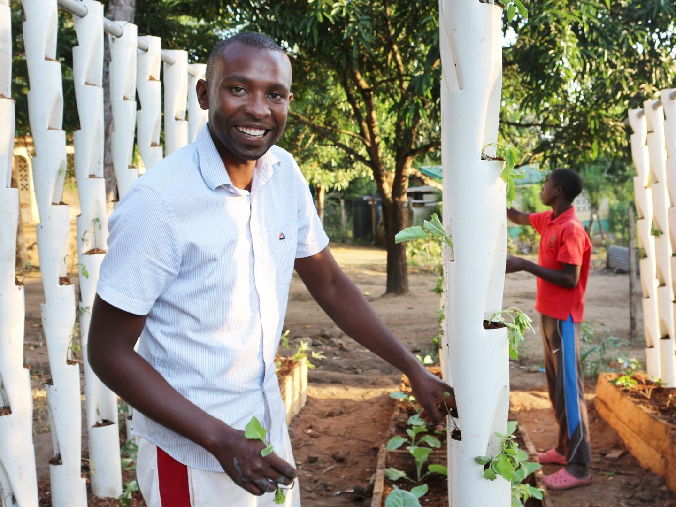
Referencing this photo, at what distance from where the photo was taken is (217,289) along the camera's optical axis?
164 centimetres

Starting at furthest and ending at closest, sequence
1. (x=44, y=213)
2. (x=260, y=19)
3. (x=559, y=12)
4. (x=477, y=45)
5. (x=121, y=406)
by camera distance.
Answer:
(x=260, y=19), (x=559, y=12), (x=121, y=406), (x=44, y=213), (x=477, y=45)

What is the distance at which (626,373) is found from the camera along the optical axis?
5644mm

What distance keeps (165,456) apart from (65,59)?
8.47 metres

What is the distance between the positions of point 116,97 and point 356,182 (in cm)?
2152

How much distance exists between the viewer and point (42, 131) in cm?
327

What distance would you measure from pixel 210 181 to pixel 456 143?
562mm

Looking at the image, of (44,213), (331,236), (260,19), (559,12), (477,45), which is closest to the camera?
(477,45)

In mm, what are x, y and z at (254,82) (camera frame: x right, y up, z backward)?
(-190, 392, -1663)

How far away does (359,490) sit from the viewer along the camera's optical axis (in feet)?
13.8

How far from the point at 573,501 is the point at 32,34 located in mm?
3821

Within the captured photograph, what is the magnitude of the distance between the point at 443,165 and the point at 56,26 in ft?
7.33

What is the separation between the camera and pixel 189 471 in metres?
1.72

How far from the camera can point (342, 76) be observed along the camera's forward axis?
9967 millimetres

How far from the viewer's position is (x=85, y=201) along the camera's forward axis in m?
3.65

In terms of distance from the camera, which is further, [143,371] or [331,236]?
[331,236]

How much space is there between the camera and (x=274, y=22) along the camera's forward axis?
26.8 feet

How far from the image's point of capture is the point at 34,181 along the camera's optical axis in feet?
11.0

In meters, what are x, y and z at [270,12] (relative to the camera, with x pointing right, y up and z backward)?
(-0.78, 2.77, -8.34)

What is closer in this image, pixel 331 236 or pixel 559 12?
pixel 559 12

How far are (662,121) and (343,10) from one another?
12.3ft

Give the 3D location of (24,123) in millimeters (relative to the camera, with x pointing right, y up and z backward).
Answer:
(-4590, 1913, -10852)
